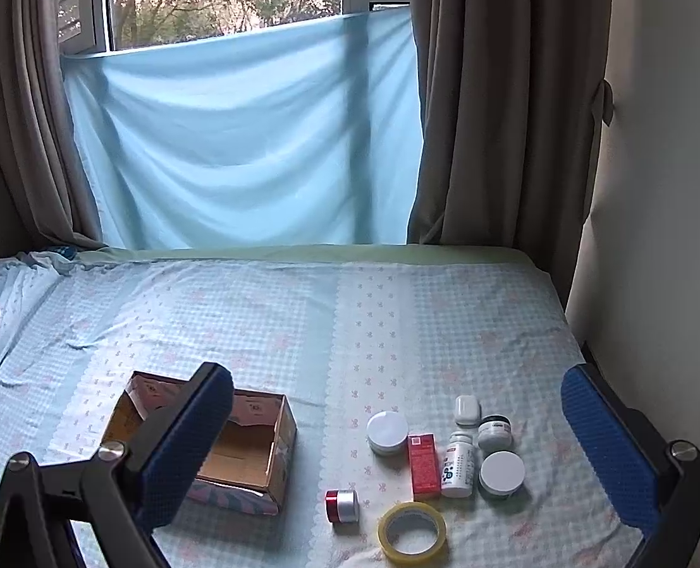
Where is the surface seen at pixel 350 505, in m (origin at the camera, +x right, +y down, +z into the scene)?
(-0.008, 0.314, 0.488)

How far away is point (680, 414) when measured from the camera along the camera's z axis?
48.9 centimetres

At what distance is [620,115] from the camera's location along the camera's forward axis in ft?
2.19

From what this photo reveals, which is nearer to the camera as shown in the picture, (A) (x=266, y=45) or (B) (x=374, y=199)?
(A) (x=266, y=45)

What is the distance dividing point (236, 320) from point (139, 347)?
251mm

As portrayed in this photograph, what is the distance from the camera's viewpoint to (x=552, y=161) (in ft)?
2.81

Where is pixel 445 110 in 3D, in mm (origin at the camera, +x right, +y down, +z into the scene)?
(210, -392, 795)

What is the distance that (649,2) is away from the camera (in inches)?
17.42

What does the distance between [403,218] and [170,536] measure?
1.08 m

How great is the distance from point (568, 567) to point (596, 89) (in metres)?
0.94

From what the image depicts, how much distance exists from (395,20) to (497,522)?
1.13 metres

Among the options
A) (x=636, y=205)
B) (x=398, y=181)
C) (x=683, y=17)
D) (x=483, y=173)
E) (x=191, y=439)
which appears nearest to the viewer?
(x=191, y=439)

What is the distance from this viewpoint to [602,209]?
2.635 feet

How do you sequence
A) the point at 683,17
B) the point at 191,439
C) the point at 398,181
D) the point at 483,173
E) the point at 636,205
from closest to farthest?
1. the point at 191,439
2. the point at 683,17
3. the point at 636,205
4. the point at 483,173
5. the point at 398,181

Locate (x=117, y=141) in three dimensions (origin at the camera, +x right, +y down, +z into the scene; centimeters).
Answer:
(-84.3, -48.1, 113.6)

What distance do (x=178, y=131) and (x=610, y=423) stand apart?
1312 millimetres

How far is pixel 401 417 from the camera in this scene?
23.67 inches

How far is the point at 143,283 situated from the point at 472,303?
0.87 m

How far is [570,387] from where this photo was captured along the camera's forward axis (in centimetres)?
10.7

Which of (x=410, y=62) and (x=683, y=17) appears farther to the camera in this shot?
(x=410, y=62)

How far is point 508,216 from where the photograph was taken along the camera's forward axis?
38.23 inches

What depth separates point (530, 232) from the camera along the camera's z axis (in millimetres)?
996

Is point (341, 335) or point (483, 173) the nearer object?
point (341, 335)
